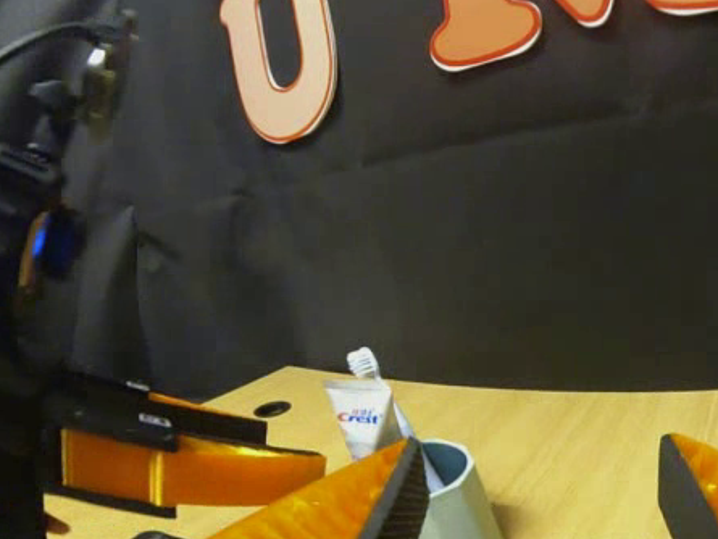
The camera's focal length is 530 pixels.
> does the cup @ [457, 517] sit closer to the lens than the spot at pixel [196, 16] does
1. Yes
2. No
1
